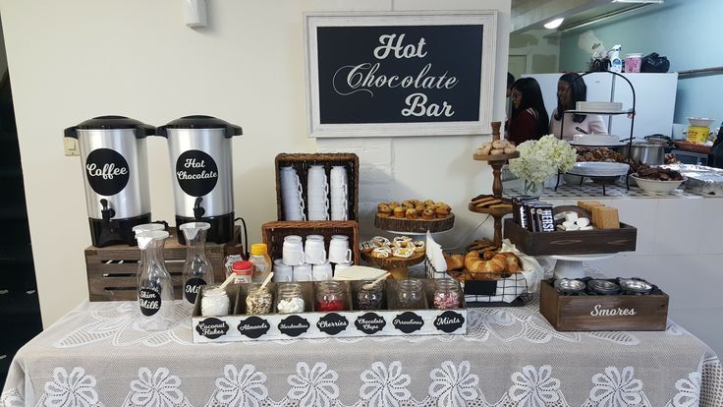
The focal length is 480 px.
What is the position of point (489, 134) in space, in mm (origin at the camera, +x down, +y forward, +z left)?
(-252, 1735, -466)

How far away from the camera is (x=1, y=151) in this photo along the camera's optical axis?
98.3 inches

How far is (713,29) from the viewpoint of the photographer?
422 cm

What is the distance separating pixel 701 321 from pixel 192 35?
8.11ft

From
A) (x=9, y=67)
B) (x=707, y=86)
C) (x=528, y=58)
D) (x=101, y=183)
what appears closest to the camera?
(x=101, y=183)

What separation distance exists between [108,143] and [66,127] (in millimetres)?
581

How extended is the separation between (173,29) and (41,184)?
2.42ft

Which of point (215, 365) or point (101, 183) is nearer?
point (215, 365)

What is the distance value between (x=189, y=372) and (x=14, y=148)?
2.20 meters

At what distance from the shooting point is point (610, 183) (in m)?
2.39

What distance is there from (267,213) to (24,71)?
3.13 ft

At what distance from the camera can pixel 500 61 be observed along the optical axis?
66.4 inches

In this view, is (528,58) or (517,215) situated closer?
(517,215)

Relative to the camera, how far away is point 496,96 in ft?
5.62

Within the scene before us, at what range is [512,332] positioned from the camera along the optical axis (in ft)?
3.67

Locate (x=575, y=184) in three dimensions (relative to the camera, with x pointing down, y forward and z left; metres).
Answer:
(-0.10, 2.41, -1.08)

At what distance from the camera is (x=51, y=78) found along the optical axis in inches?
64.8

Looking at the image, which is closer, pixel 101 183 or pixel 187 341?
pixel 187 341

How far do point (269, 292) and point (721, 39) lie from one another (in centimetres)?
476

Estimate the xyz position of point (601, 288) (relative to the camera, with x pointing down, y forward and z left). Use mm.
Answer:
(199, 1116, -562)

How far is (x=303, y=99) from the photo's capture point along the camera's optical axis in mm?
1725

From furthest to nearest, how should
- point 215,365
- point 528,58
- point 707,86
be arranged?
point 528,58 → point 707,86 → point 215,365

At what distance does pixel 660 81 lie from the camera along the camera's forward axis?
4.47m
